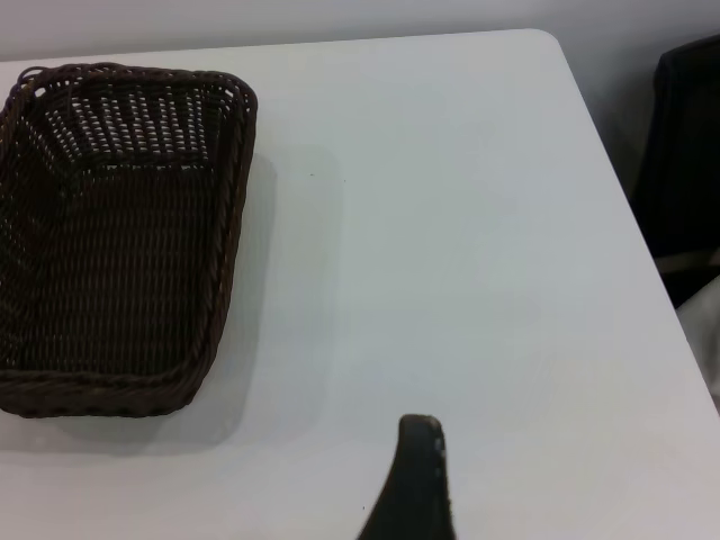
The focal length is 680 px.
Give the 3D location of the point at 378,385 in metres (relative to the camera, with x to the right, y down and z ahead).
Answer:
(0.017, 0.076, 0.474)

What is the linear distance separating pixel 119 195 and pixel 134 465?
0.23 meters

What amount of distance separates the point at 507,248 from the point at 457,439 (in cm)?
16.3

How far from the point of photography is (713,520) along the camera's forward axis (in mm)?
422

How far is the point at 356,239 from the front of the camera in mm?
543

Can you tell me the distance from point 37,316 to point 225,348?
0.14m

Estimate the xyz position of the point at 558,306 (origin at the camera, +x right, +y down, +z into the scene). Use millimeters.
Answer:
(151, 23, 506)

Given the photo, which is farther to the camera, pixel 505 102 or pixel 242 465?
pixel 505 102

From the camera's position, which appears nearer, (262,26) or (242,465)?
(242,465)

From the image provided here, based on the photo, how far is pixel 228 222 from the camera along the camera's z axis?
0.46 meters

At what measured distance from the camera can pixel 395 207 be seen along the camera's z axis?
55.9 centimetres

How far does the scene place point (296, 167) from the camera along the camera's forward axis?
0.58 m

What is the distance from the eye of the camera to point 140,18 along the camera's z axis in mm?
668

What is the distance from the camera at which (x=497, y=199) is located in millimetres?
562

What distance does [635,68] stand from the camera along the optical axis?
774 millimetres

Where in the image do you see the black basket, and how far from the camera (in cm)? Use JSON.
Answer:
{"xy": [113, 246], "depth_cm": 53.5}

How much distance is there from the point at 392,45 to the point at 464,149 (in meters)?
0.15
